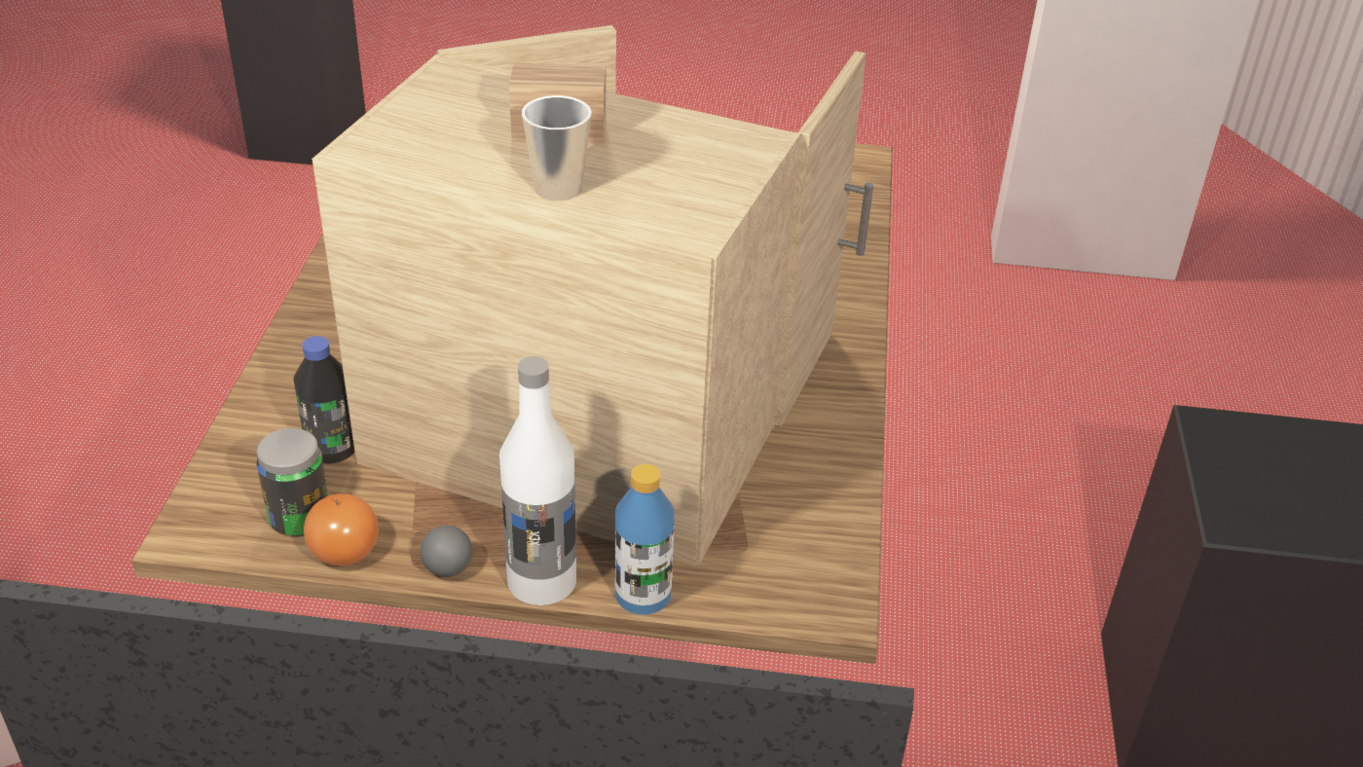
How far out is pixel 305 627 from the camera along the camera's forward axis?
1268 millimetres

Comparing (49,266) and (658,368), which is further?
(49,266)

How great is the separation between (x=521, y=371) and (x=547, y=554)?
0.226 metres

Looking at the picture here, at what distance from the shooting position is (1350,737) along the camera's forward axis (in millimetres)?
2279

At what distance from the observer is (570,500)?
1517mm

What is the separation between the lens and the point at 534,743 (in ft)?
4.324

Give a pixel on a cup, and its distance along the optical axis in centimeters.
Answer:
[557, 145], 139.7 centimeters

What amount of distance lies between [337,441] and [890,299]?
1.968m

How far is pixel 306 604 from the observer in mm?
2656

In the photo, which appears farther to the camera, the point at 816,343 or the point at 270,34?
the point at 270,34

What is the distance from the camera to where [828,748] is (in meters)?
1.269

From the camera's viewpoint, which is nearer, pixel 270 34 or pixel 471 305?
pixel 471 305

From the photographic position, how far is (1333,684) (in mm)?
2211

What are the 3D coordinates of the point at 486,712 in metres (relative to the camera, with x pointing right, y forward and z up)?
(-0.174, 1.299, -0.292)

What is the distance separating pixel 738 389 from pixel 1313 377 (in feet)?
7.085

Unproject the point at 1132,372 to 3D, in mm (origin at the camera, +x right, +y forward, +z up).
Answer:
(1011, 3271, 25)

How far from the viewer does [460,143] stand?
152.7 centimetres

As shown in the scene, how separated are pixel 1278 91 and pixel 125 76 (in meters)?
3.232
